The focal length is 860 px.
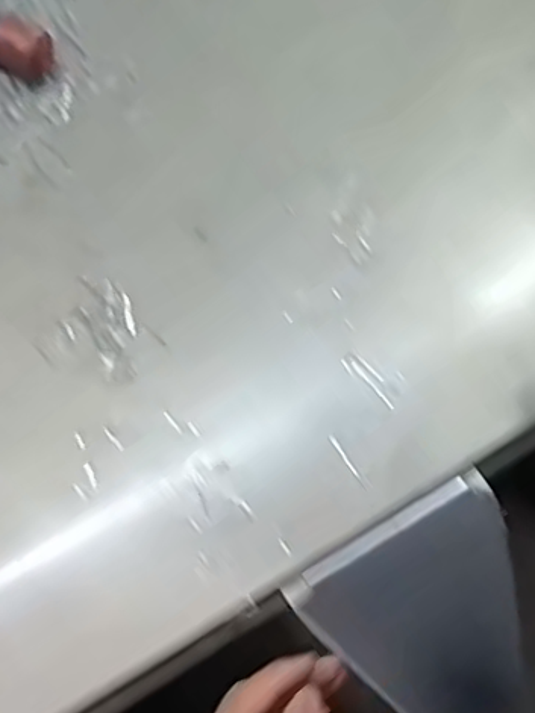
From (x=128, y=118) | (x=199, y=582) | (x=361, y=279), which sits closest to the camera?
(x=199, y=582)

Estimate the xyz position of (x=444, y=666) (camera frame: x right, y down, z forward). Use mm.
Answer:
(99, 175, 464)

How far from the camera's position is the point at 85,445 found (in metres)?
0.453

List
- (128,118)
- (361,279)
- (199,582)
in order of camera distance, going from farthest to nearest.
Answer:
(128,118)
(361,279)
(199,582)

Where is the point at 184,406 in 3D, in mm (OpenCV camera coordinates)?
(-43, 27, 455)

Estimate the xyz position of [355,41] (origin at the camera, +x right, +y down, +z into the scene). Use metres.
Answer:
(0.053, -0.183, 0.524)

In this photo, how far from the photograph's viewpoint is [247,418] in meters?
0.449

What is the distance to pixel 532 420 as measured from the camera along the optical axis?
17.04 inches

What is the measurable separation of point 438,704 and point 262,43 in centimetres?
40.0

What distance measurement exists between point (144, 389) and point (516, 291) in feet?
0.679

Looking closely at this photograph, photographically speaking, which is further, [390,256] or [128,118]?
[128,118]

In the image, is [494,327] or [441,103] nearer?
[494,327]

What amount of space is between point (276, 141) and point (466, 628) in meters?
0.295

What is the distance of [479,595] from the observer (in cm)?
45.0

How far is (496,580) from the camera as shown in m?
0.447

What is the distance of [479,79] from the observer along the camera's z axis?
20.10 inches

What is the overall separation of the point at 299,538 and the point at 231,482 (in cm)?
4.5

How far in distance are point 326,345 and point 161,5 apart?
248 millimetres

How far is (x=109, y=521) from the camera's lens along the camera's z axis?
43.7cm

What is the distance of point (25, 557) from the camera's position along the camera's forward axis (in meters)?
0.434

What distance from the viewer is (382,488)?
0.430m

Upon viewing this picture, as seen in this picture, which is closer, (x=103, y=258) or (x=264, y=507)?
(x=264, y=507)

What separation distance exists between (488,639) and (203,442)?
0.193m
